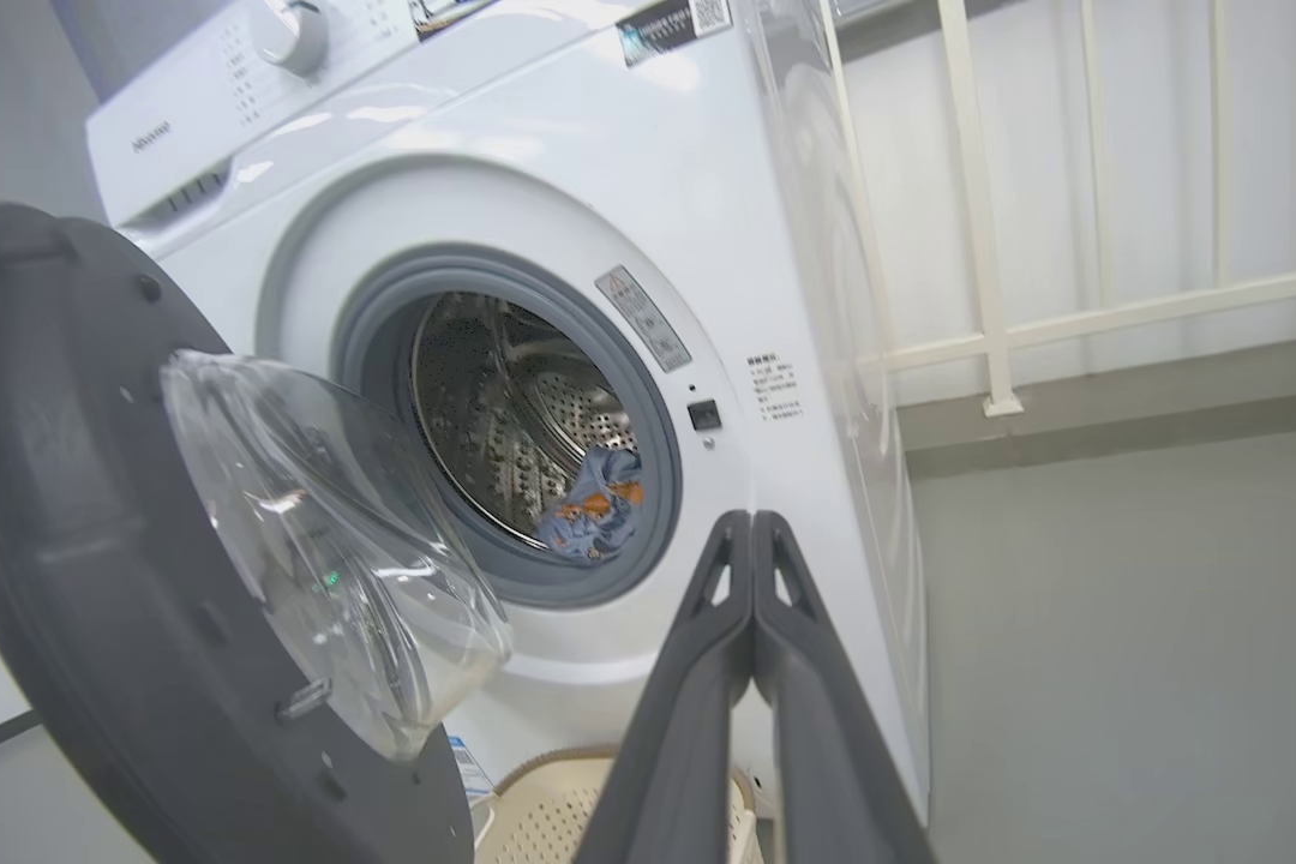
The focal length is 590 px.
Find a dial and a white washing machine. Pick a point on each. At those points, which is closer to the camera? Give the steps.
Dial: pixel (279, 37), depth ≈ 35.0 cm
White washing machine: pixel (497, 214), depth ≈ 38.6 cm
Depths: 35.0 < 38.6
Closer to the camera: dial
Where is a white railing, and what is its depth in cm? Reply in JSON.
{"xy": [1211, 295], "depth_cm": 90.0}
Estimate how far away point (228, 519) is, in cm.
23.6
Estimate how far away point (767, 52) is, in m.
0.343
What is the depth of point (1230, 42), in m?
0.766
